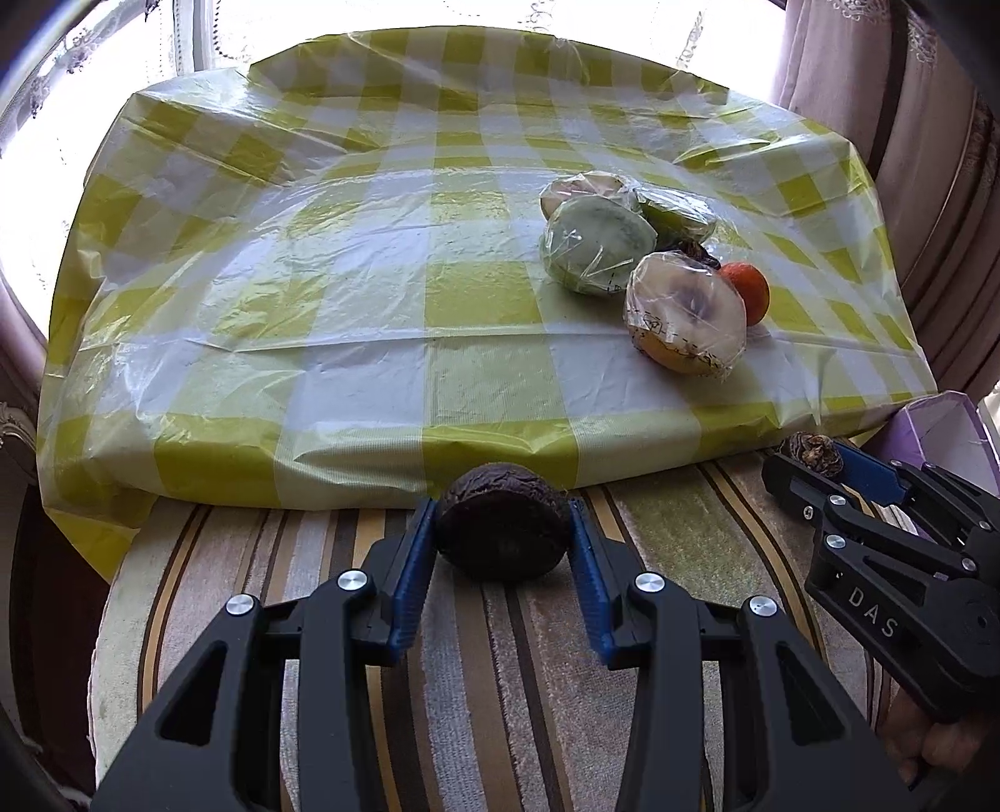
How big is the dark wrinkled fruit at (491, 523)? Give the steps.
Physical span: about 3.8 cm
Edges: (437, 523), (570, 523)
Span in the image = 570 - 437 = 133 px
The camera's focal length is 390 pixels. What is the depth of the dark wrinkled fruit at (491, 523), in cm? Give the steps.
Distance from the camera = focal length * physical span / span in the image = 390 * 3.8 / 133 = 11.1 cm
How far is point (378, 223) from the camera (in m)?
0.238
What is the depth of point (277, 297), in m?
0.182
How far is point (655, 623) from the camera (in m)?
0.062
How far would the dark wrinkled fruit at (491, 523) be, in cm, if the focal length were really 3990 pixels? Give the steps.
Distance from the camera = focal length * physical span / span in the image = 3990 * 3.8 / 133 = 114.0 cm
